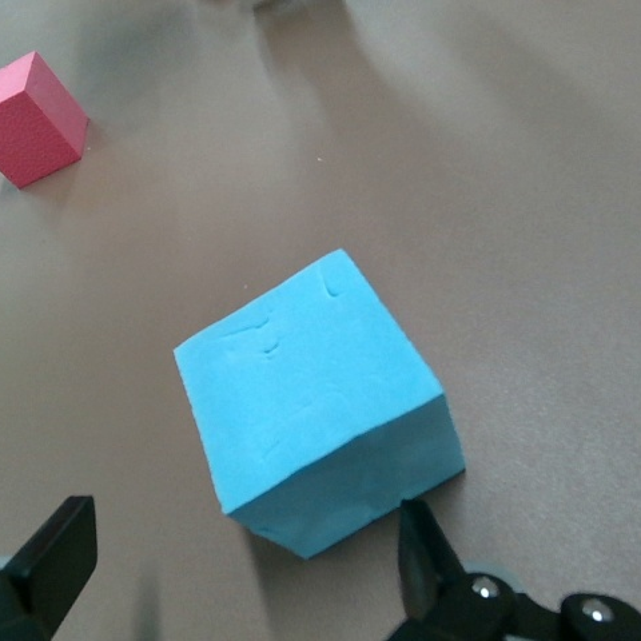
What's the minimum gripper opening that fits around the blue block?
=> 6.2 centimeters
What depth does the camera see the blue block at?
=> 13.5 centimeters
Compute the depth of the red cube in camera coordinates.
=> 35.3 centimeters
